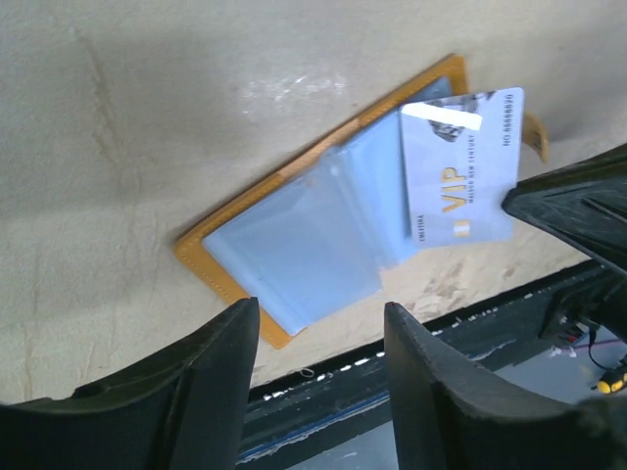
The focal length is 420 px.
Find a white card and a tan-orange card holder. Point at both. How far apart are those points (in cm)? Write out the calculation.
White card: at (461, 129), depth ~ 20.1 cm
Tan-orange card holder: at (190, 252), depth ~ 18.4 cm
Offset across the image ~ 13.7 cm
Depth offset = 20.1 - 18.4 = 1.7 cm
Straight-line distance = sqrt(offset across the image**2 + depth offset**2) = sqrt(13.7**2 + 1.7**2) = 13.8 cm
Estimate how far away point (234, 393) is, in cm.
10.9
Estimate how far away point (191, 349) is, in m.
0.095
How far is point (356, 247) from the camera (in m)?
0.227
